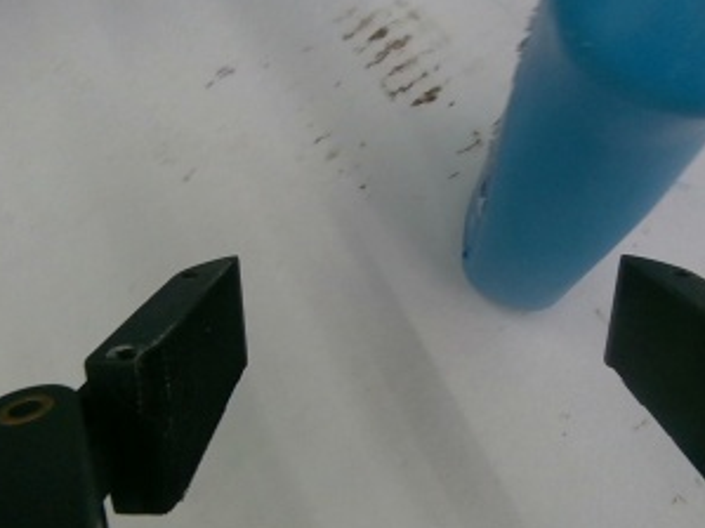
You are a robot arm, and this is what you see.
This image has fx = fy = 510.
**Question:** How far does the camera sit from the blue bottle seen at <574, 177>, in inches? Leave out the unit.
**Answer:** 4.4

**Question:** Give me the direct distance from the blue bottle seen at <574, 177> to pixel <291, 279>. In inches, please. Leave out the unit.
**Answer:** 5.3

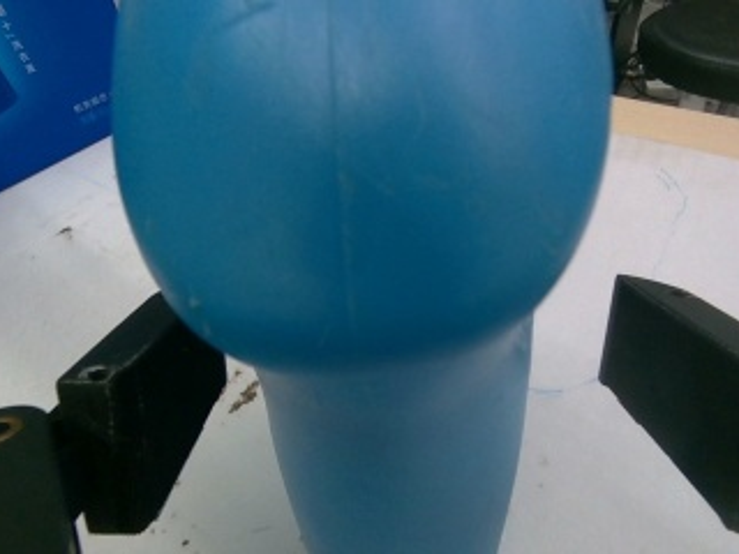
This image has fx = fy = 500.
**Question:** How far does the camera sit from pixel <687, 192>, in inches? Leave out the unit.
**Answer:** 10.5

**Question:** Give me the direct distance from pixel <45, 375> to pixel <687, 192>. In inches, please. Leave out the unit.
**Answer:** 13.0

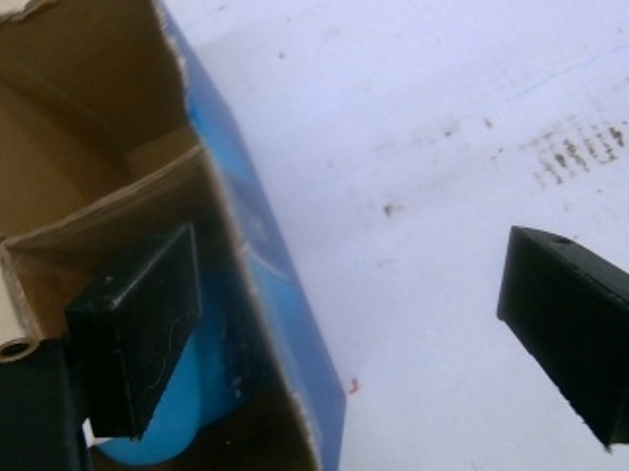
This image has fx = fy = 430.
**Question:** How far does the camera sit from pixel <411, 24>, in inches? Leave out the unit.
**Answer:** 13.6

**Question:** Give me the direct distance from pixel <331, 169> to pixel <364, 336>. In inches, please. Leave out the unit.
**Answer:** 5.2

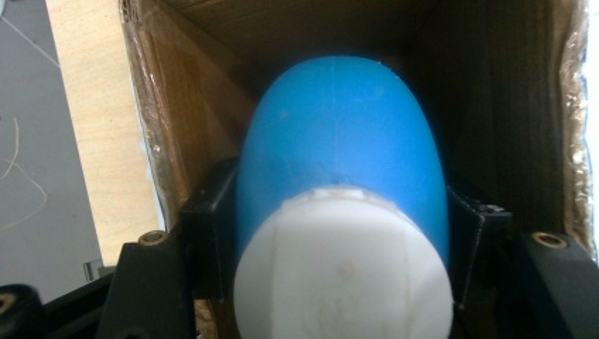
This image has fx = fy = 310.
**Question:** How far does the camera sit from the brown box walls seen at <191, 120>, in inches? Leave out the unit.
**Answer:** 3.7

**Question:** Give me the direct distance from the brown box walls seen at <191, 120> to the white cap seen at <342, 278>. In inches, please. Leave out the unit.
**Answer:** 2.6

